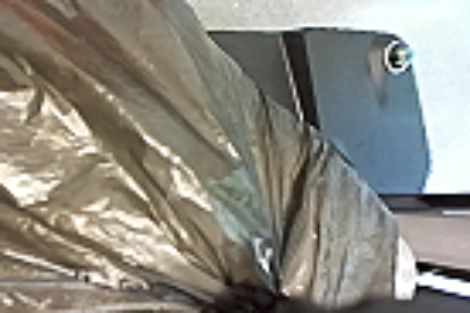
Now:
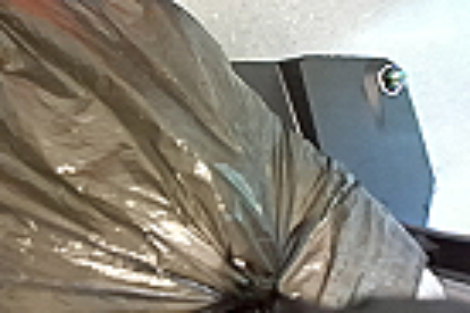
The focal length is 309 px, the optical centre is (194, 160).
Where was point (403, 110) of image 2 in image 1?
[406, 89]
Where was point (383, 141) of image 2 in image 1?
[383, 121]
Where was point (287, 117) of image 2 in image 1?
[287, 89]
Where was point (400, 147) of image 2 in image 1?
[400, 128]
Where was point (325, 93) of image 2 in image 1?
[328, 68]
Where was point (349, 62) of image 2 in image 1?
[355, 36]
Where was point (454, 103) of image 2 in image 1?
[455, 85]
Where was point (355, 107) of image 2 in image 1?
[359, 84]
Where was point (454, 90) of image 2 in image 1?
[456, 71]
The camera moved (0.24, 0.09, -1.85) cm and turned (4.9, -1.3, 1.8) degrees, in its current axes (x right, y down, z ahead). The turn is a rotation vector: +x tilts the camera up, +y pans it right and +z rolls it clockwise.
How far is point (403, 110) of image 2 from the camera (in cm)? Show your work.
Same point in image 1: (406, 89)
Lens distortion: small
With the camera's turn undone = (406, 89) rotated by (-4.9, 1.3, -1.8) degrees = (411, 109)
Shift in x = 411 - 403 = 8 px, too small to triangulate
Depth ≈ 57.3 cm
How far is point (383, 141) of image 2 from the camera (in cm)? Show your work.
Same point in image 1: (383, 121)
Lens distortion: small
With the camera's turn undone = (383, 121) rotated by (-4.9, 1.3, -1.8) degrees = (390, 141)
Shift in x = 390 - 383 = 7 px, too small to triangulate
Depth ≈ 55.0 cm
